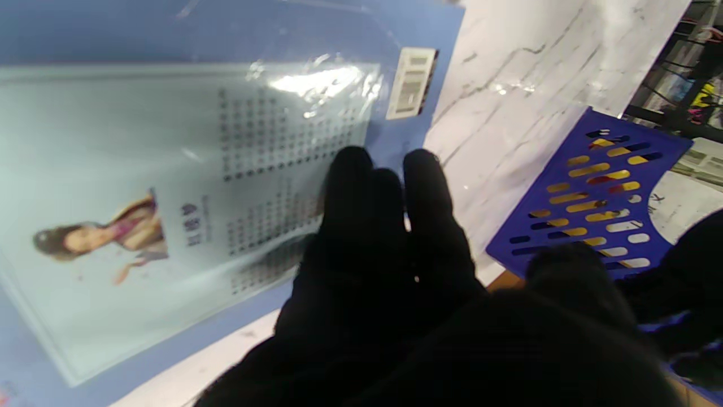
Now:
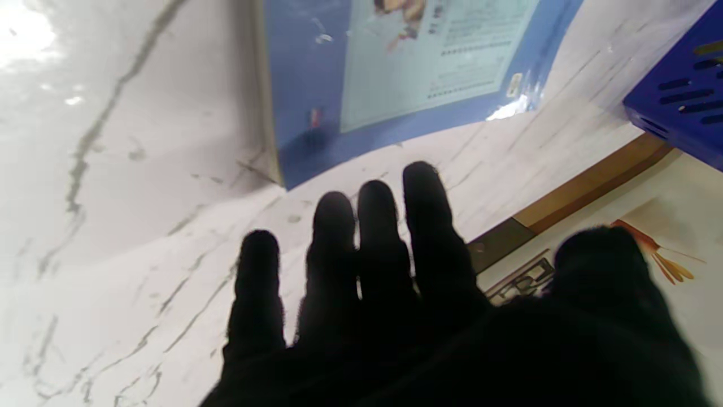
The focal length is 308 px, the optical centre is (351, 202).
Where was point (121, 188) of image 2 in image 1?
out of view
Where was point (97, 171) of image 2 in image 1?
out of view
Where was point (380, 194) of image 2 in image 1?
moved
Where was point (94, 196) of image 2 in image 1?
out of view
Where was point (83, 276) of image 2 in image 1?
out of view
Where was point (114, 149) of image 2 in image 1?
out of view
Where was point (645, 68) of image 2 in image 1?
[497, 225]
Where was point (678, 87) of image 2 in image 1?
[523, 243]
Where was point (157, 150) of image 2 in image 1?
out of view
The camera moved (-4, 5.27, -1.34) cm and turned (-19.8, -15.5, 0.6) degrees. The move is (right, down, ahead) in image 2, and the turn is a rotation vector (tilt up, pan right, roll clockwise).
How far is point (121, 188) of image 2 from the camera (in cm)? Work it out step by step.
In image 1: out of view, so can't triangulate
Estimated depth ≈ 12.1 cm
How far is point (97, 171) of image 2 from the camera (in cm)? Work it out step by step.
In image 1: out of view, so can't triangulate
Estimated depth ≈ 11.2 cm
